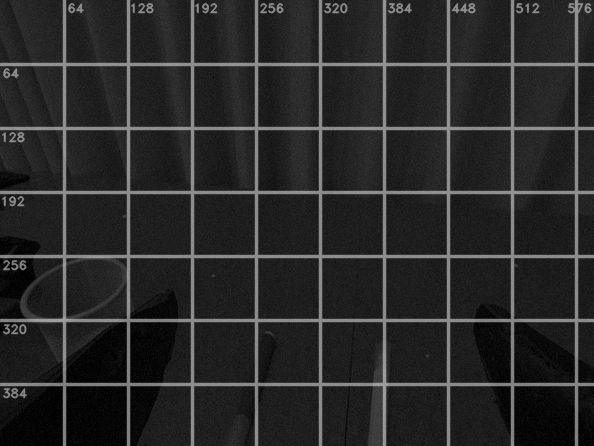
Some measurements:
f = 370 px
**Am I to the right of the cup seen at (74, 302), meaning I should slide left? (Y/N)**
Y.

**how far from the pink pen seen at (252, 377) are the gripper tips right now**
11.2 inches from the fingertips.

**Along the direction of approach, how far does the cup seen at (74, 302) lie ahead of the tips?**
The cup seen at (74, 302) is 8.3 inches ahead.

